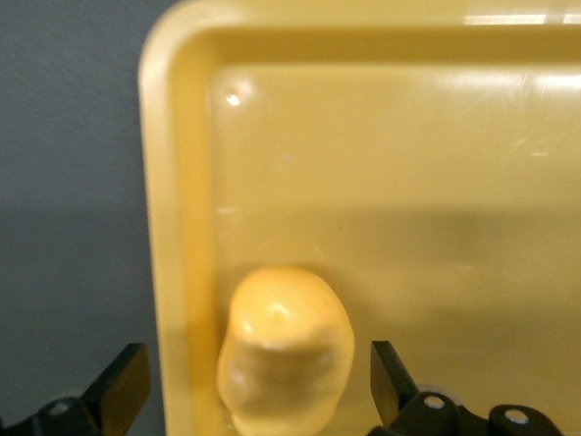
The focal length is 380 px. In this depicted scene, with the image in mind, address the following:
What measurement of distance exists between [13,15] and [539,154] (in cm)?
28.7

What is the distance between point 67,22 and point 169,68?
7.5 cm

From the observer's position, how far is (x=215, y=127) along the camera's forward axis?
20.2 cm

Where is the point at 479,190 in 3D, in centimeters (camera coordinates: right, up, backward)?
(10.3, 1.5, -20.8)

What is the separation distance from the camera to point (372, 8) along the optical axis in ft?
0.555

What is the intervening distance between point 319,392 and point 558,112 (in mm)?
191

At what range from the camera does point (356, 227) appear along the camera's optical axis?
0.212 m

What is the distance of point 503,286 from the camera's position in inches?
8.59

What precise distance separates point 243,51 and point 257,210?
8.2cm

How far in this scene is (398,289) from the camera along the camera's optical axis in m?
0.218

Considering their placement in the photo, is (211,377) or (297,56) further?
(211,377)

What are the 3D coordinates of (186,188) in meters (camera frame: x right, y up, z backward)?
(-0.052, 0.015, -0.190)

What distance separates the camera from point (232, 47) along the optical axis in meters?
0.185

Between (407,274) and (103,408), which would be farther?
(407,274)

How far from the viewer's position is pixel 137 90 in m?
0.203

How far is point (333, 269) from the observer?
0.710 feet

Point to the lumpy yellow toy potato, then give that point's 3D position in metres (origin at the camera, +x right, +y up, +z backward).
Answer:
[284,354], at (-0.003, -0.066, -0.182)

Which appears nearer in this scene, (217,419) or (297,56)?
(297,56)
